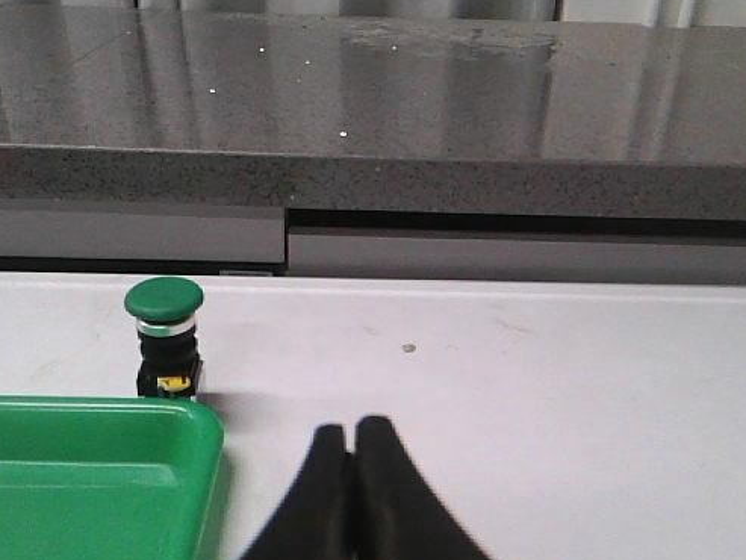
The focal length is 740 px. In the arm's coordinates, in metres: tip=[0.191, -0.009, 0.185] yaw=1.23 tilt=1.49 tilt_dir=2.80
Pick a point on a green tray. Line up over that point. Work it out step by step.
Green tray: at (37, 524)
Going straight down, the gripper lands: below the image
Error right in the image ≈ -0.140 m
Error up in the image ≈ 0.166 m
Image right, in the arm's axes = (cos(yaw), sin(yaw)) = (cos(1.23), sin(1.23)) = (0.334, 0.942)
Image up, in the arm's axes = (-sin(yaw), cos(yaw)) = (-0.942, 0.334)
Move = error right × image right + error up × image up = -0.140 × (0.334, 0.942) + 0.166 × (-0.942, 0.334) = (-0.203, -0.076) m
Goal = tip + move = (0.191, -0.009) + (-0.203, -0.076) = (-0.012, -0.085) m
Distance to move = √((-0.203)² + (-0.076)²) = 0.217 m
Already lined up (within 0.02 m)? 0.217 ≥ 0.02, so no
